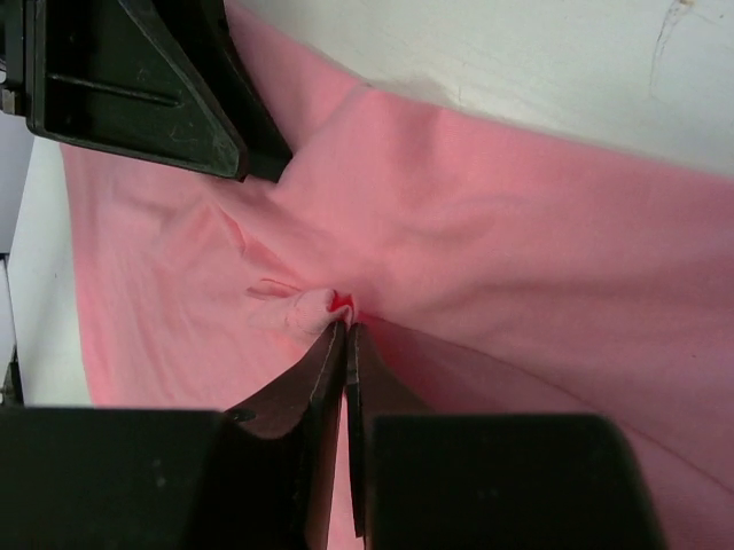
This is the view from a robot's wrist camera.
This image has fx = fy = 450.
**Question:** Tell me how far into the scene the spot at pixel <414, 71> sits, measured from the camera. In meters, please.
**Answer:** I'd estimate 0.156 meters.

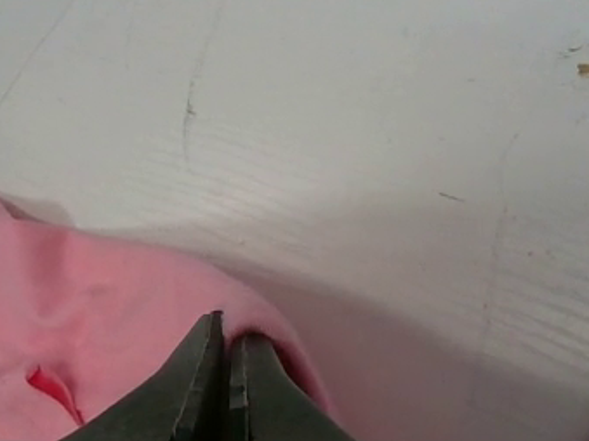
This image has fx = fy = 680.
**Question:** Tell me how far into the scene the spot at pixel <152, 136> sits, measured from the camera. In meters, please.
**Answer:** I'd estimate 0.258 meters.

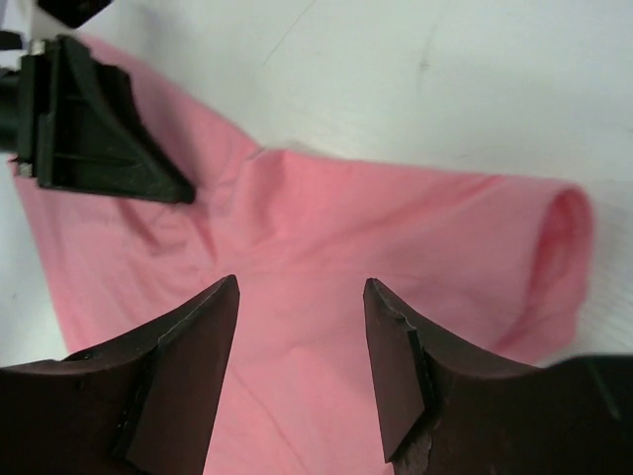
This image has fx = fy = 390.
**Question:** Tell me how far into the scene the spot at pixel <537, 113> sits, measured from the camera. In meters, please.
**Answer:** I'd estimate 0.177 meters.

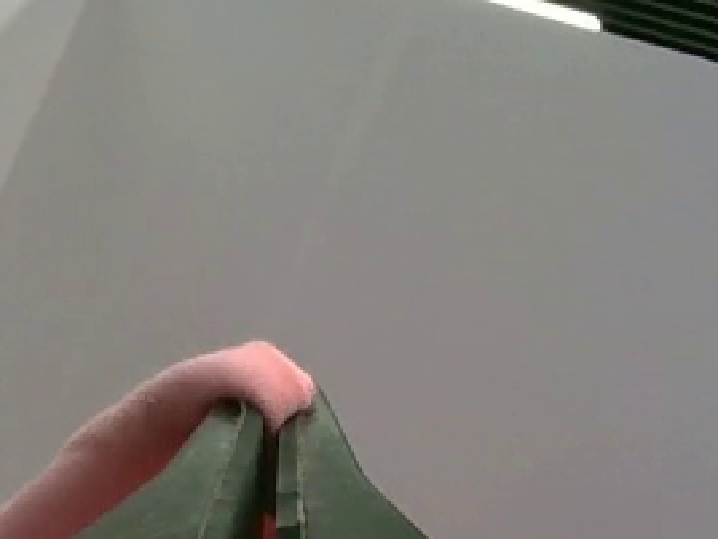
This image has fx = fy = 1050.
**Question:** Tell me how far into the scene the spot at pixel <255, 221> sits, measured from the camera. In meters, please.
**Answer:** I'd estimate 1.063 meters.

